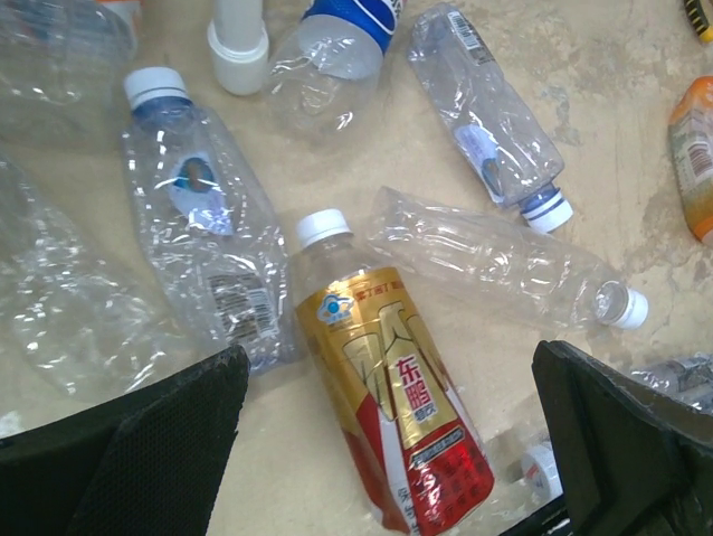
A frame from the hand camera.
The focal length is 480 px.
Query: To crop the white cap at (321, 225) out of the photo while keeping the bottle at (412, 440), which edge should you trim from: bottom or top?
Result: top
Query: Which way should the gripper move sideways to back away from the white cap at (321, 225), left or right, from the camera's view?
Result: right
